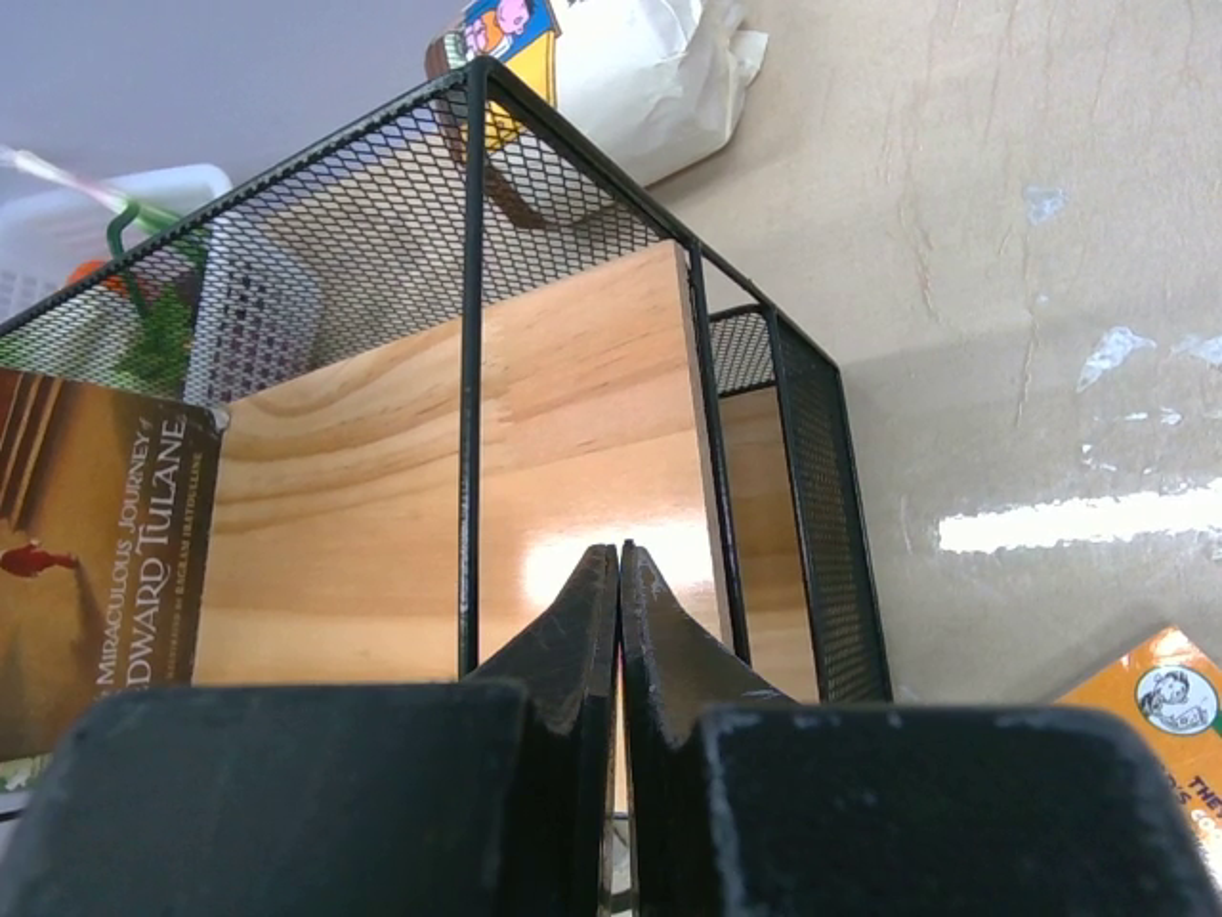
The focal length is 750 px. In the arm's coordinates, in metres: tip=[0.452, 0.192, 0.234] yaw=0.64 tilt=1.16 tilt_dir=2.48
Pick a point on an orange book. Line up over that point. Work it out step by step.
Orange book: pixel (1159, 686)
Spot straight below the gripper: (722, 575)
Gap right in the picture: about 0.098 m
Gap up in the picture: about -0.033 m
Picture right, in the arm's axes = (cos(yaw), sin(yaw)) = (cos(0.64), sin(0.64)) = (0.802, 0.597)
Picture up, in the arm's axes = (-sin(yaw), cos(yaw)) = (-0.597, 0.802)
Move = gap right * picture right + gap up * picture up = 0.098 * (0.802, 0.597) + (-0.033) * (-0.597, 0.802) = (0.098, 0.032) m
New position = tip + move = (0.452, 0.192) + (0.098, 0.032) = (0.550, 0.224) m
Distance to move = sqrt(0.098^2 + 0.032^2) = 0.103 m
Already lined up (within 0.02 m)? 0.103 >= 0.02, so no
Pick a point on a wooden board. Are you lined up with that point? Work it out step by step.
Wooden board: pixel (333, 554)
Spot straight below the gripper: (722, 575)
Gap right in the picture: about -0.144 m
Gap up in the picture: about 0.010 m
Picture right, in the arm's axes = (cos(yaw), sin(yaw)) = (cos(0.64), sin(0.64)) = (0.802, 0.597)
Picture up, in the arm's axes = (-sin(yaw), cos(yaw)) = (-0.597, 0.802)
Move = gap right * picture right + gap up * picture up = -0.144 * (0.802, 0.597) + 0.010 * (-0.597, 0.802) = (-0.121, -0.078) m
New position = tip + move = (0.452, 0.192) + (-0.121, -0.078) = (0.331, 0.114) m
Distance to move = sqrt((-0.121)^2 + (-0.078)^2) = 0.144 m
Lined up (within 0.02 m)? 0.144 >= 0.02, so no
